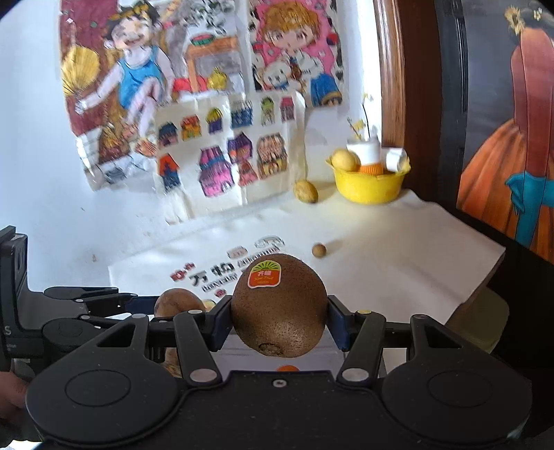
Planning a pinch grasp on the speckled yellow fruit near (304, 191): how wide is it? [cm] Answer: 6.2 centimetres, roughly.
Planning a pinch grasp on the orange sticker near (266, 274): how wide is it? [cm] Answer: 1.5 centimetres, roughly.
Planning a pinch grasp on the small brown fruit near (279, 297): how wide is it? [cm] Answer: 4.6 centimetres, roughly.
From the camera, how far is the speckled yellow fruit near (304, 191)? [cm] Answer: Its depth is about 64.4 centimetres.
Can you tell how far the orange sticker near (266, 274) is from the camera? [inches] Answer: Roughly 4.9 inches.
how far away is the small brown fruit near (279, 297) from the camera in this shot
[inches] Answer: The camera is 4.5 inches from the small brown fruit near (279, 297).
